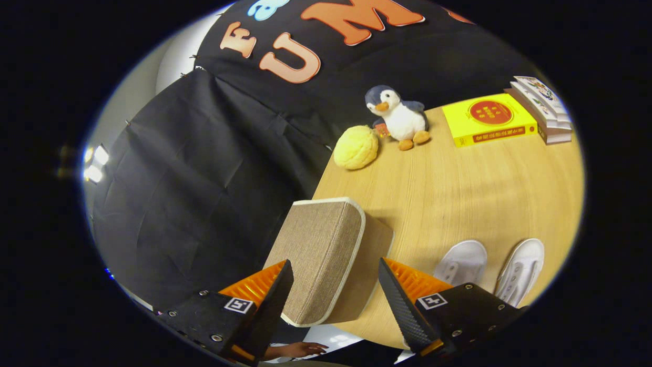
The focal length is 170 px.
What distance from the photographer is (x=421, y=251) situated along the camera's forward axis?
0.923 ft

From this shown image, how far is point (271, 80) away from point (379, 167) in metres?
0.809

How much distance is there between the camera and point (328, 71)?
2.018ft

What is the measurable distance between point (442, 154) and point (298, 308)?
49.3cm

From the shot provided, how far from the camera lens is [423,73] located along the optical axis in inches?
16.95

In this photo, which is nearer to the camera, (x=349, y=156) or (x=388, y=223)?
(x=388, y=223)

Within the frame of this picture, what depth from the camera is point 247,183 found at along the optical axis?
93.0cm

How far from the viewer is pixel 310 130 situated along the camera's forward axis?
107.7 cm

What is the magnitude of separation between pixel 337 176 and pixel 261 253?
68.4 centimetres

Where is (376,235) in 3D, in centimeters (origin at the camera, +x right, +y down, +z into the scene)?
(9.9, 11.8, 31.6)

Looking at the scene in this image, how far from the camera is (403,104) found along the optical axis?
1.368ft

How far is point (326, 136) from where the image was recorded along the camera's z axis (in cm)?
109.8

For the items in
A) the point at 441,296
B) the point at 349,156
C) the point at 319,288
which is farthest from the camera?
the point at 349,156

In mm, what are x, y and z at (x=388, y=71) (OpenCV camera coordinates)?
(233, -503, 498)

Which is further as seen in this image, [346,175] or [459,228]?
[346,175]

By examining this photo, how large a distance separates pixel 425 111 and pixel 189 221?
48.65 inches

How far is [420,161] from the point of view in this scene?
1.365ft

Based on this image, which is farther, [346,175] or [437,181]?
[346,175]

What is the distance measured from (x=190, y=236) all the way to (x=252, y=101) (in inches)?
39.46

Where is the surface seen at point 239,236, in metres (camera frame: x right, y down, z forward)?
(-0.490, 0.335, 0.842)

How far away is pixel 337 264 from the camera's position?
0.777ft

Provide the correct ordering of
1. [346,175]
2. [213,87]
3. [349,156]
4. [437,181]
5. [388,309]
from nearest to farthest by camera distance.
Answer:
1. [388,309]
2. [437,181]
3. [349,156]
4. [346,175]
5. [213,87]

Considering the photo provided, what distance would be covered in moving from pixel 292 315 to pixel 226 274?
841 millimetres
